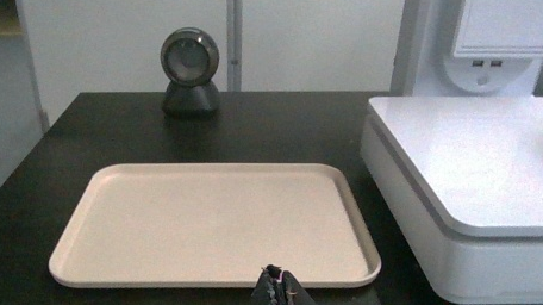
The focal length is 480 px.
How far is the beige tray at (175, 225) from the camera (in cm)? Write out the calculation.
True size ~ 30.8 cm
Edge pixels: (67, 225), (364, 225)
Apparent size = 364 - 67 = 297 px
Distance from the camera = focal length * true size / apparent size = 480 * 30.8 / 297 = 49.8 cm
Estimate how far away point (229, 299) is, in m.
0.42
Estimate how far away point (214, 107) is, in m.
0.79
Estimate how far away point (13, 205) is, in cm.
55.2
